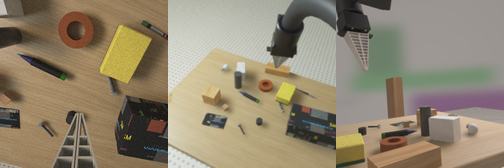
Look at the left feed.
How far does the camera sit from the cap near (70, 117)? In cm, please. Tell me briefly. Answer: In this image, the depth of the cap near (70, 117) is roughly 33 centimetres.
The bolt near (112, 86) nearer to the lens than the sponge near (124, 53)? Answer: no
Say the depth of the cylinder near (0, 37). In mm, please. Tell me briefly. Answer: From the lens, the cylinder near (0, 37) is about 237 millimetres away.
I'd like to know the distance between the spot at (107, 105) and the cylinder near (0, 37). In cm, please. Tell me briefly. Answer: The 3D distance between the spot at (107, 105) and the cylinder near (0, 37) comes to 23 centimetres.
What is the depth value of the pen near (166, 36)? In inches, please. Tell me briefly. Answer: The z-distance from the camera to the pen near (166, 36) is 11 inches.
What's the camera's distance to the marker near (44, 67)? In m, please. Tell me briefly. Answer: The estimated depth of the marker near (44, 67) from the camera is 0.30 metres.
